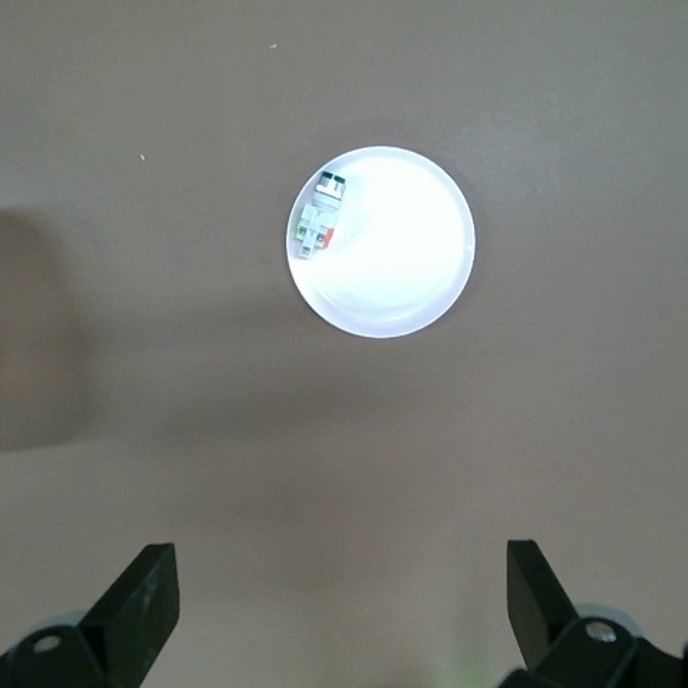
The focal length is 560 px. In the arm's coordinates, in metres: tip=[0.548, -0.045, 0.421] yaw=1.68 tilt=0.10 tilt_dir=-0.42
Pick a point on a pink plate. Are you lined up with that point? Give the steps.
Pink plate: pixel (403, 266)
Where the gripper would land: (385, 324)
Gap right in the image: about 0.019 m
Gap up in the image: about 0.058 m
Image right, in the arm's axes = (cos(yaw), sin(yaw)) = (cos(1.68), sin(1.68)) = (-0.109, 0.994)
Image up, in the arm's axes = (-sin(yaw), cos(yaw)) = (-0.994, -0.109)
Move = gap right * image right + gap up * image up = 0.019 * (-0.109, 0.994) + 0.058 * (-0.994, -0.109) = (-0.060, 0.013) m
New position = tip + move = (0.548, -0.045) + (-0.060, 0.013) = (0.488, -0.032) m
Distance to move = sqrt((-0.060)^2 + 0.013^2) = 0.061 m
Lined up (within 0.02 m)? 0.061 >= 0.02, so no
